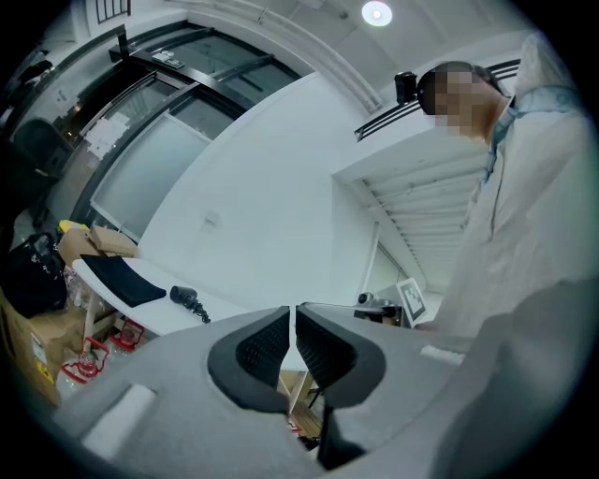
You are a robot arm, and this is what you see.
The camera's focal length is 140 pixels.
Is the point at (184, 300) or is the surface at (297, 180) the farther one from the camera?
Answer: surface at (297, 180)
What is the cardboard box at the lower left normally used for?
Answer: It is normally used for storing or shipping things.
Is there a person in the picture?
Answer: Yes, a person is on the right side.
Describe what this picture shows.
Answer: A fisheye view of a white-walled room shows a dark two-fingered gripper in front, a person in light clothing on the right, and a white table with dark items on it and boxes beside it on the left.
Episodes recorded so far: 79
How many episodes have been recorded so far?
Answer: 79 episodes
